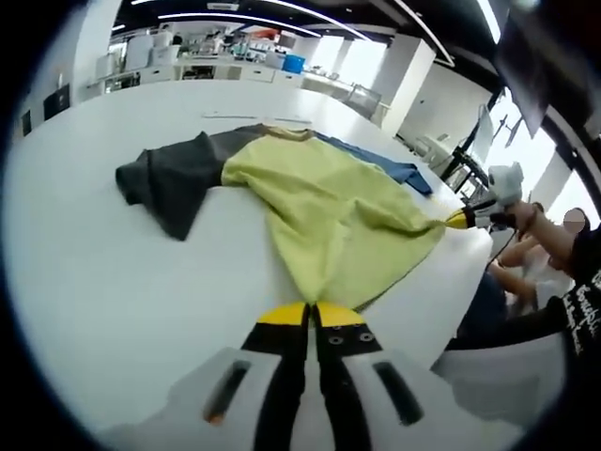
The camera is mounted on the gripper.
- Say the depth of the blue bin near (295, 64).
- 203.1 cm
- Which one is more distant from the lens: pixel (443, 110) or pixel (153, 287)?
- pixel (443, 110)
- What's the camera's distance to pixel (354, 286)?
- 18.7 cm
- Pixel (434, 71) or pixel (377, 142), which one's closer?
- pixel (377, 142)
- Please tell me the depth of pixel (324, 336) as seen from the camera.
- 8.2 cm
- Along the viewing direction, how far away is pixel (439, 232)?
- 31.9 cm
